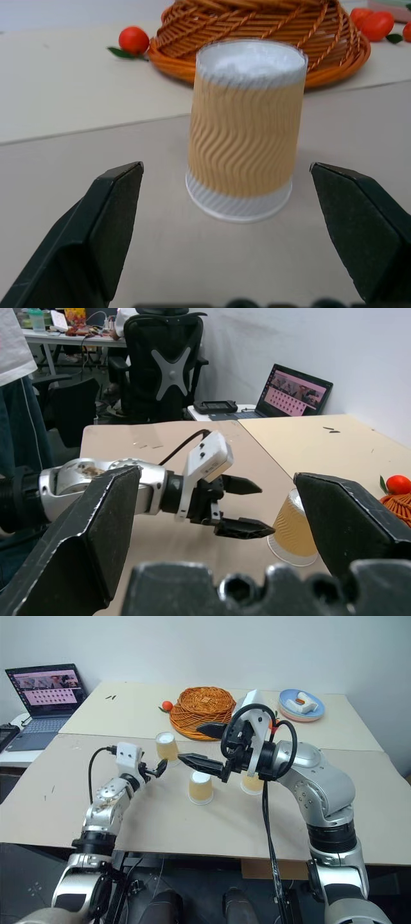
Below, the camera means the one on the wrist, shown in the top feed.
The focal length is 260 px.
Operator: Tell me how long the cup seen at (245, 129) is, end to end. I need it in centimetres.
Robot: 10.2 cm
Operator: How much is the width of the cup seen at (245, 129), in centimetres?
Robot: 5.8 cm
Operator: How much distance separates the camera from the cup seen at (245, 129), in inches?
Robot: 4.6 in
